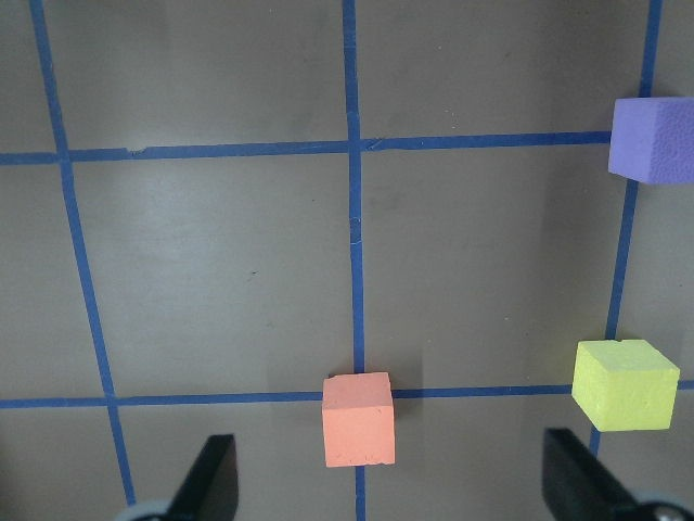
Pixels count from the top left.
Operator: which one is more distant point (348, 383) or point (86, 76)
Robot: Point (348, 383)
Operator: which one is more distant point (228, 208) or point (330, 472)
Robot: Point (330, 472)
Operator: How far into the scene is point (426, 315), counting from the camera, in mm? No need to be exact.
Robot: 469 mm
Operator: How far apart, point to point, are point (433, 408) and point (426, 315), in mm? No need to be exact.
Robot: 101 mm
Operator: I want to know how far point (74, 359) is from the camera. [mm] No need to be exact.
Robot: 485 mm
Operator: what is distance of point (433, 408) to the camera
[mm] No need to be exact.
Robot: 500 mm
Operator: Point (228, 208) is how far from point (330, 472), in mm? No need to be exact.
Robot: 292 mm
